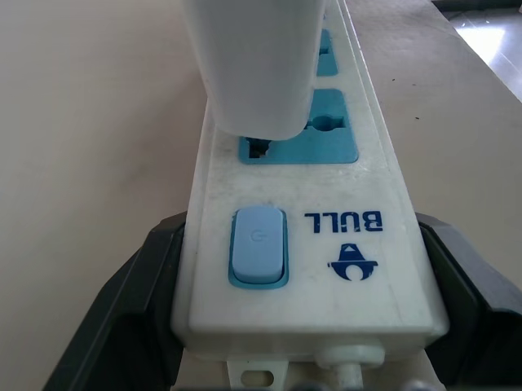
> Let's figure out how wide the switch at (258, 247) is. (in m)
0.011 m
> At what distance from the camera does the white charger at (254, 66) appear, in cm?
6.3 cm
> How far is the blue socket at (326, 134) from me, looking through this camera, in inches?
3.7 in
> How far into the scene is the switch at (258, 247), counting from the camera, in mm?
71 mm
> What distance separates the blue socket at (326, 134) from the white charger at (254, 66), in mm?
38 mm
